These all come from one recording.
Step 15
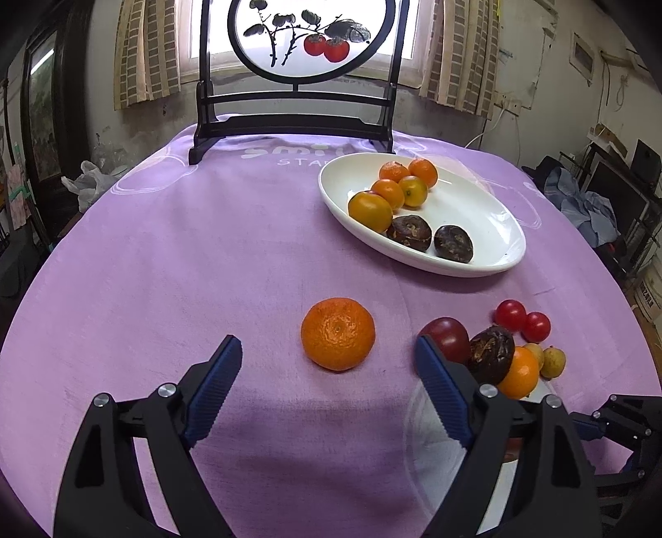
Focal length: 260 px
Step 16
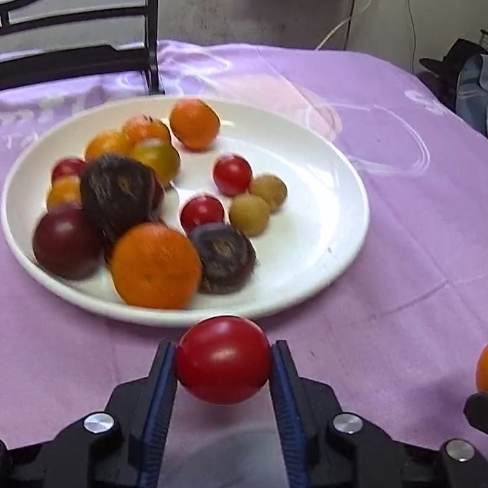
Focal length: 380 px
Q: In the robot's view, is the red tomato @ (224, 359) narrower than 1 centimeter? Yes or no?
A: No.
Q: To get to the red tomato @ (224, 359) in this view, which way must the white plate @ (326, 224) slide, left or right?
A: Left.
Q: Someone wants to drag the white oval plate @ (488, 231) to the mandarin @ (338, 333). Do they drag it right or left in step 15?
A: Left.
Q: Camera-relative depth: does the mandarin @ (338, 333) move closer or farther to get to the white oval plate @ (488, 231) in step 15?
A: Farther.
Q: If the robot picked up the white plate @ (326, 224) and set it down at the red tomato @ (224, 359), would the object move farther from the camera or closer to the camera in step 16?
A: Closer.
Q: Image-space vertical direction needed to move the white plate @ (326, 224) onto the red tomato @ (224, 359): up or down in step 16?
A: Down.
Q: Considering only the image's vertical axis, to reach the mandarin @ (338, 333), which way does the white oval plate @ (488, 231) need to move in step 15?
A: Down.
